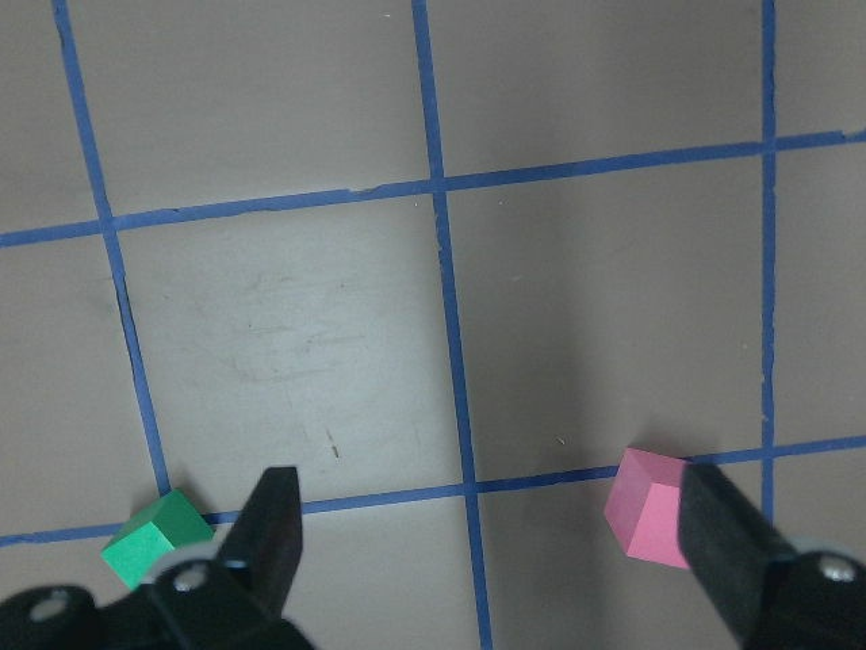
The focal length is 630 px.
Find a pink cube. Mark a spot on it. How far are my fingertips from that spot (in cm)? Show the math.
Where the fingertips would meet: at (489, 476), depth ~ 15.9 cm
Pink cube: at (642, 511), depth ~ 44.6 cm
Ahead = object depth - fingertip depth = 44.6 - 15.9 = 28.7 cm
Right of the fingertips ~ 12.8 cm
Down from the fingertips ~ 9.4 cm
Distance = sqrt(ahead**2 + right**2 + down**2) = sqrt(28.7**2 + 12.8**2 + 9.4**2) = 32.8 cm
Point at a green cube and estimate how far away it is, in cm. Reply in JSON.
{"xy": [169, 524], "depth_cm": 46.4}
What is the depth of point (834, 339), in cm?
48.7
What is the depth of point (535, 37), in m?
0.434
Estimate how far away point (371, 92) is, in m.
0.438
